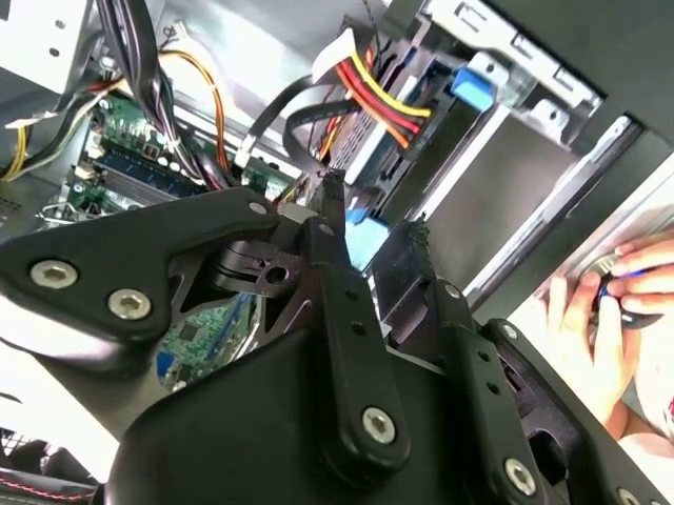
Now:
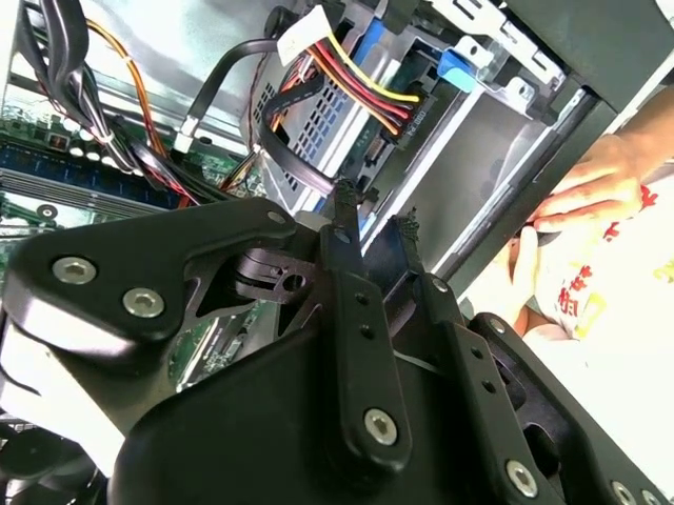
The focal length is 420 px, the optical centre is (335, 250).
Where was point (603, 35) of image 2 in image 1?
[641, 56]
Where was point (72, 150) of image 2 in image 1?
[159, 160]
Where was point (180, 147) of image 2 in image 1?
[239, 162]
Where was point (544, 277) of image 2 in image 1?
[650, 374]
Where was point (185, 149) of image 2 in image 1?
[243, 164]
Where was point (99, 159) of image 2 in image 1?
[179, 170]
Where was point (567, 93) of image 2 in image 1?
[604, 119]
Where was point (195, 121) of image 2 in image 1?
[253, 139]
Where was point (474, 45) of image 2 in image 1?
[490, 63]
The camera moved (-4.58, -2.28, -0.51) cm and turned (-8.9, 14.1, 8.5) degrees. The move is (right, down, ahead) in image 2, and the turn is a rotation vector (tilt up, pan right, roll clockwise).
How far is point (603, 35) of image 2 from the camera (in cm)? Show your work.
Same point in image 1: (641, 56)
Lens distortion: small
With the camera's turn undone = (641, 56) rotated by (8.9, -14.1, -8.5) degrees = (490, -33)
Shift in x = 490 − 603 = -113 px
Pixels from centre = 490 − 335 = 155 px
Depth = (focal length × move right − pixels from centre × move ahead) ÷ shift = (420 × (-4.58) − 155 × (-0.51)) ÷ (-113) = (-1923.6 − (-79.05)) ÷ (-113) = -1844.55 ÷ (-113) = 16.3 cm
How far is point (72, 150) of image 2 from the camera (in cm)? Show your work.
Same point in image 1: (159, 160)
Lens distortion: small
With the camera's turn undone = (159, 160) rotated by (8.9, -14.1, -8.5) degrees = (-12, 110)
Shift in x = -12 − 72 = -84 px
Pixels from centre = -12 − 335 = -347 px
Depth = (focal length × move right − pixels from centre × move ahead) ÷ shift = (420 × (-4.58) − (-347) × (-0.51)) ÷ (-84) = (-1923.6 − 176.97) ÷ (-84) = -2100.57 ÷ (-84) = 25.0 cm
